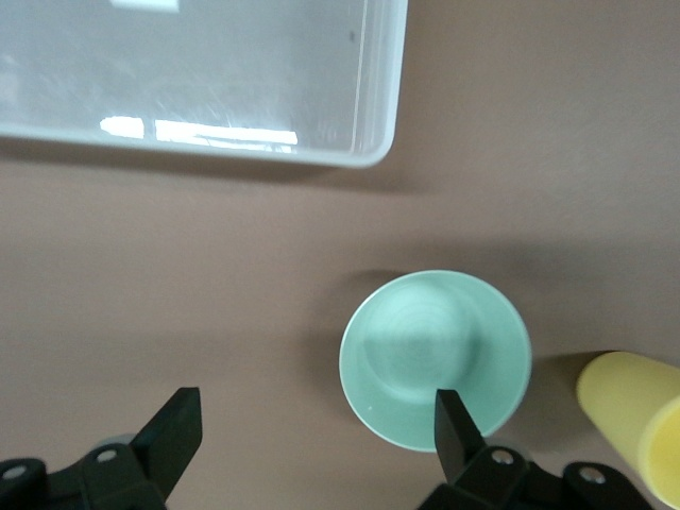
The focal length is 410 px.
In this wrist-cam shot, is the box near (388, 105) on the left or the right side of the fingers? Right.
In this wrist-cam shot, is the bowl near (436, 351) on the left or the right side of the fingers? Right.
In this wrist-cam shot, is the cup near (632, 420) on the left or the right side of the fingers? Right.
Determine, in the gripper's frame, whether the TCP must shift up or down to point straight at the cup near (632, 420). Down.
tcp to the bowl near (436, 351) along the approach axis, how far 0.135 meters.
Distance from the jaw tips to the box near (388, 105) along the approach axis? 0.073 meters.
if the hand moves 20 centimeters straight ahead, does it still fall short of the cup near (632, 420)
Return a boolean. False
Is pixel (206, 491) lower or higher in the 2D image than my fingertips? Lower.
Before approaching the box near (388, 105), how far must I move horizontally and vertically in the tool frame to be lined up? Right by 0.035 meters and up by 0.141 meters.
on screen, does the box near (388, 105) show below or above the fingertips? Above.
